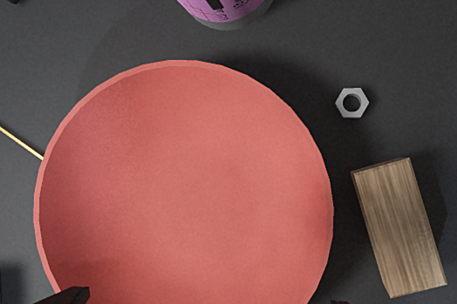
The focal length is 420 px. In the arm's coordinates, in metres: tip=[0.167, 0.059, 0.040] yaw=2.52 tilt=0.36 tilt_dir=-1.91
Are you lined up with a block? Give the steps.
Block: at (399, 227)
Going straight down, the gripper lands at: (259, 235)
Gap right in the image ~ 0.074 m
Gap up in the image ~ 0.014 m
Image right, in the arm's axes = (cos(yaw), sin(yaw)) = (cos(2.52), sin(2.52)) = (-0.813, 0.582)
Image up, in the arm's axes = (-sin(yaw), cos(yaw)) = (-0.582, -0.813)
Move = gap right * image right + gap up * image up = 0.074 * (-0.813, 0.582) + 0.014 * (-0.582, -0.813) = (-0.068, 0.032) m
Goal = tip + move = (0.167, 0.059) + (-0.068, 0.032) = (0.099, 0.091) m
Length of the move = sqrt((-0.068)**2 + 0.032**2) = 0.075 m
Lined up (within 0.02 m)? 0.075 >= 0.02, so no
